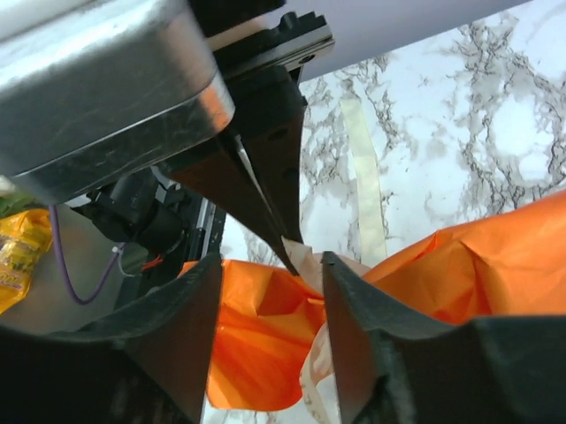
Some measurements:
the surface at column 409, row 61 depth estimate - 47 cm
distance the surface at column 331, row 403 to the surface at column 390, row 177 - 26 cm
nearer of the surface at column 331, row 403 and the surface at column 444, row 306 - The surface at column 444, row 306
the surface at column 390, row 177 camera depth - 39 cm
